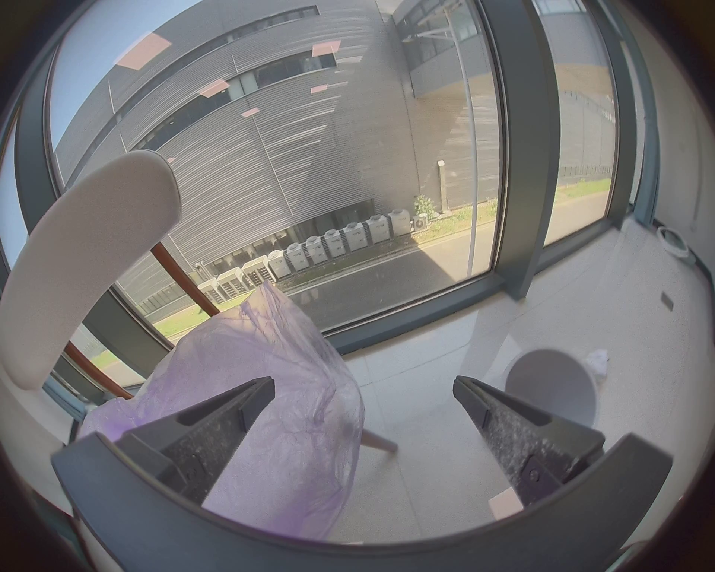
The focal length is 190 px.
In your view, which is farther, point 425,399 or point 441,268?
point 441,268

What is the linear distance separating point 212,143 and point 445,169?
59.9cm

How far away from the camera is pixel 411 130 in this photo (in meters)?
0.392

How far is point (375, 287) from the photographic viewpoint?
669mm

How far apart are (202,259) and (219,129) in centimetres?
35.1

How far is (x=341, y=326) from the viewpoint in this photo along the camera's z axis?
727 millimetres

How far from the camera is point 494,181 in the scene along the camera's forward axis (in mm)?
503

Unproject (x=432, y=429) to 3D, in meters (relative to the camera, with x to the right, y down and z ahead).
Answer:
(0.204, 0.387, 0.431)

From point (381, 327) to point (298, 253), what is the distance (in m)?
0.377

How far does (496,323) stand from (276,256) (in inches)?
30.84

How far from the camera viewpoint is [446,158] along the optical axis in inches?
17.62

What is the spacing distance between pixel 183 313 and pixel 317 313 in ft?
1.652

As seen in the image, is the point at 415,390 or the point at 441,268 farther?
the point at 441,268

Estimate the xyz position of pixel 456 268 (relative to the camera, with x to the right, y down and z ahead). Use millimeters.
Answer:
(383, -70, 692)

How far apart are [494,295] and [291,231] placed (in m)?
0.797

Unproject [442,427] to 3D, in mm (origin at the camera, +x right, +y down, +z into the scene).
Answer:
(232, 382, 425)

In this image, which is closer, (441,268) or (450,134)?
(450,134)

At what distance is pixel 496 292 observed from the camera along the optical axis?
0.696 meters

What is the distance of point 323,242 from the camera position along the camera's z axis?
1.757 ft

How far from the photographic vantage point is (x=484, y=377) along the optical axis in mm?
498

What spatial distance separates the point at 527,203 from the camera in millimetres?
442
